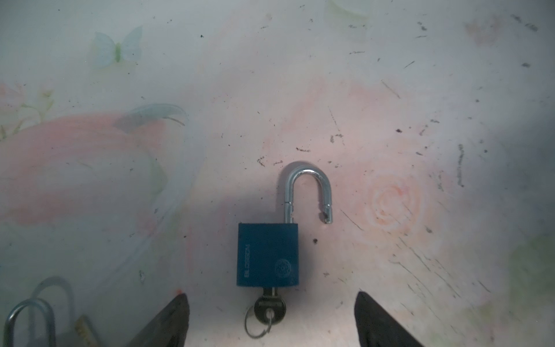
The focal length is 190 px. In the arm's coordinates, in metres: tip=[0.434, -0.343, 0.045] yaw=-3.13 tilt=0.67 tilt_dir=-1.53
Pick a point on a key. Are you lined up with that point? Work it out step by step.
Key: pixel (270, 309)
Going straight down, the gripper lands at: (268, 290)
Offset right in the image ≈ 0.001 m
Offset up in the image ≈ -0.012 m
Image right, in the arm's axes = (cos(yaw), sin(yaw)) = (cos(-3.13), sin(-3.13)) = (-1.000, -0.012)
Image up, in the arm's axes = (-sin(yaw), cos(yaw)) = (0.012, -1.000)
Move = offset right × image right + offset up × image up = 0.001 × (-1.000, -0.012) + (-0.012) × (0.012, -1.000) = (-0.001, 0.012) m
Target = tip + move = (0.434, -0.343) + (-0.001, 0.012) = (0.433, -0.331) m
Distance to move = √((-0.001)² + 0.012²) = 0.012 m
Lined up (within 0.02 m)? 0.012 < 0.02, so yes
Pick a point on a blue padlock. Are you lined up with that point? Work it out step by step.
Blue padlock: pixel (268, 255)
Going straight down, the gripper lands at: (268, 290)
Offset right in the image ≈ -0.001 m
Offset up in the image ≈ 0.018 m
Image right, in the arm's axes = (cos(yaw), sin(yaw)) = (cos(-3.13), sin(-3.13)) = (-1.000, -0.012)
Image up, in the arm's axes = (-sin(yaw), cos(yaw)) = (0.012, -1.000)
Move = offset right × image right + offset up × image up = -0.001 × (-1.000, -0.012) + 0.018 × (0.012, -1.000) = (0.001, -0.018) m
Target = tip + move = (0.434, -0.343) + (0.001, -0.018) = (0.435, -0.361) m
Distance to move = √(0.001² + (-0.018)²) = 0.018 m
Lined up (within 0.02 m)? 0.018 < 0.02, so yes
